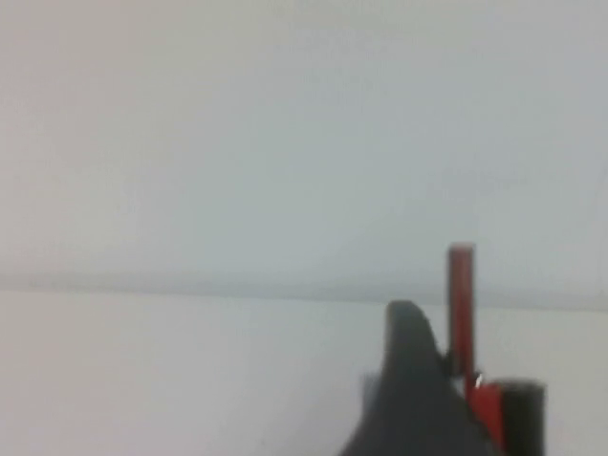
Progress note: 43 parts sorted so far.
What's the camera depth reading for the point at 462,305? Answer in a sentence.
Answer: From the viewpoint of this photo, the point at 462,305 is 0.173m away.
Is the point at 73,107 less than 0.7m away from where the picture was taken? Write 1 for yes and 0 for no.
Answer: 1
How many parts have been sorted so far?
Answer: 43 parts
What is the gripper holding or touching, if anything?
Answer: Unclear; a blurry reddish upright object is right beside it
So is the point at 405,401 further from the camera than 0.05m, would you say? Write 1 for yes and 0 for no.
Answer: 1
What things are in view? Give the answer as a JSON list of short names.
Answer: ["white wall", "pale flat surface", "dark gripper finger", "upright reddish-brown stick-like object", "red and black object"]
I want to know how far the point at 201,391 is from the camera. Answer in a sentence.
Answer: The distance from the camera to the point at 201,391 comes out to 0.421m.
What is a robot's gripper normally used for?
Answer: Grasping and moving objects
